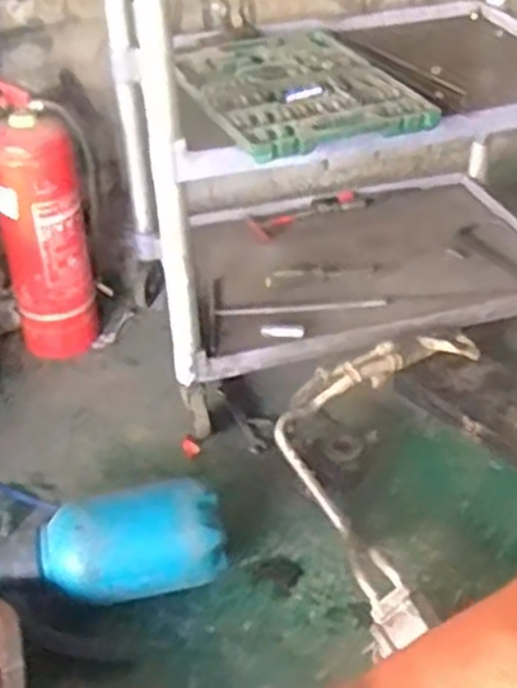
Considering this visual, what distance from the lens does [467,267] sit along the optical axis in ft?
4.795

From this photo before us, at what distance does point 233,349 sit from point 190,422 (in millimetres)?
126

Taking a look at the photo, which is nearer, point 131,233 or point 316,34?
point 316,34

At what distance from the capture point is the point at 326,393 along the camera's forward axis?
1283 mm

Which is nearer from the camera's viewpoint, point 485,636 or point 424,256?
point 485,636

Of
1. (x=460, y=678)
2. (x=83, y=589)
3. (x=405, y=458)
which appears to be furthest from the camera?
(x=405, y=458)

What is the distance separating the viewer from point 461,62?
1407mm

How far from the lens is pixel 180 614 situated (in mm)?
1137

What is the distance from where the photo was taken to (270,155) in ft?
3.511

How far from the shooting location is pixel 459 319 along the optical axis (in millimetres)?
1381

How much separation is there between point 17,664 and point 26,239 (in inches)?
25.76

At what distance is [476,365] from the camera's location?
1.370m

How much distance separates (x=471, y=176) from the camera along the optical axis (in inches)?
66.44

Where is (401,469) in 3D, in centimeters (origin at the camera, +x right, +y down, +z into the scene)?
(20.4, 17.8, 127.9)

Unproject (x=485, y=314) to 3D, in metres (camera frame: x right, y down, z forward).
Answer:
(0.354, -0.046, 1.390)

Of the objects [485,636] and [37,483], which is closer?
[485,636]

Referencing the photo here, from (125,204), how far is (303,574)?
2.386 ft

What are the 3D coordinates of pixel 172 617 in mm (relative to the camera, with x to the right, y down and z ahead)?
(-106, 339, 1137)

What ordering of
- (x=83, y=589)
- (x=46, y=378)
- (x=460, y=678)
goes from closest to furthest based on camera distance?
(x=460, y=678) → (x=83, y=589) → (x=46, y=378)

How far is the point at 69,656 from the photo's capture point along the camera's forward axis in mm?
1067

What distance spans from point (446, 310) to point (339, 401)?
0.748ft

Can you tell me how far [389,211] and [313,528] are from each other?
2.093ft

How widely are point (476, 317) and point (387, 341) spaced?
6.59 inches
